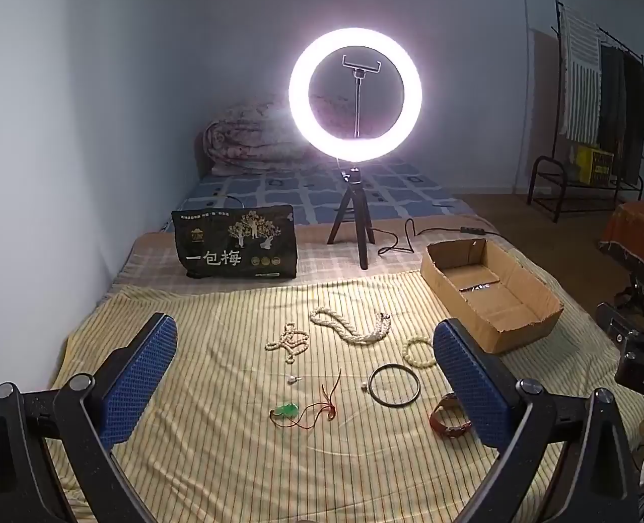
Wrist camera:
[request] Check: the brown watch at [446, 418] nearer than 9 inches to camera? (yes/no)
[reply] no
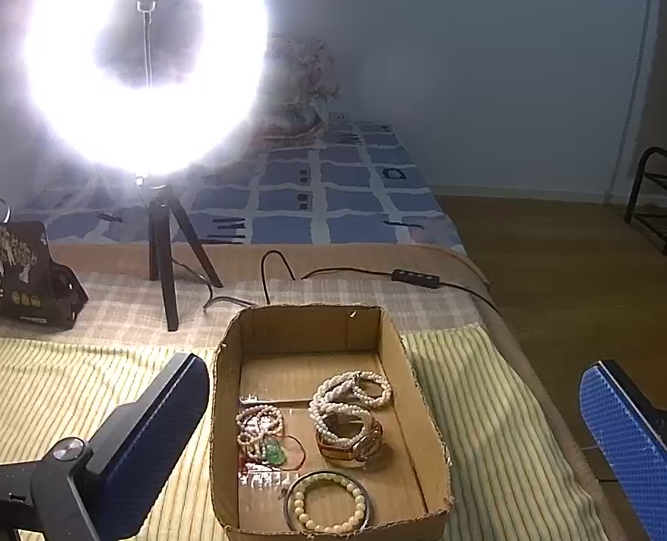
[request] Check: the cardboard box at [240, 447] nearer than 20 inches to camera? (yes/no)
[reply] yes
